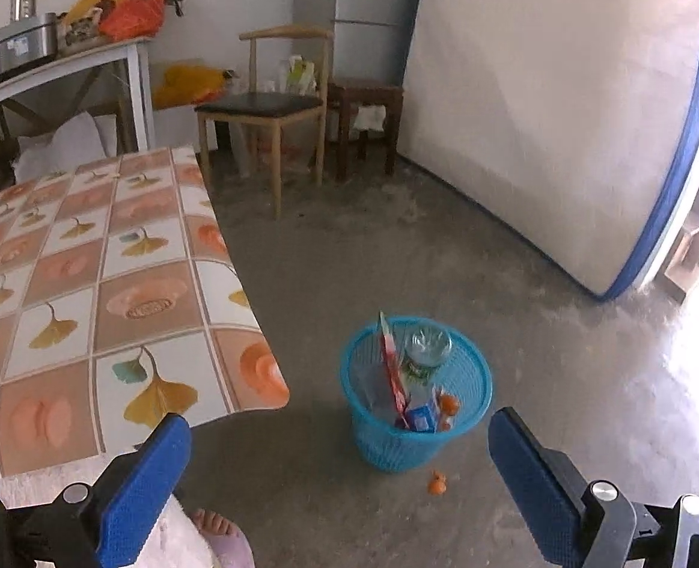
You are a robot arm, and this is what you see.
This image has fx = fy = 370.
1. I'd like the distance from the camera to the spot at (514, 166). Answer in a sentence.
I'd estimate 135.2 cm.
2. Of the spot at (345, 338) and the spot at (381, 181), which sits deeper in the scene? Answer in a sentence.
The spot at (381, 181) is further.
3. I'm trying to tell which is farther from the camera, the spot at (37, 277) or the spot at (232, 398). Answer in a sentence.
I think the spot at (37, 277).
4. Does the spot at (464, 494) lie farther from the camera than the spot at (242, 164)? Answer yes or no.
no
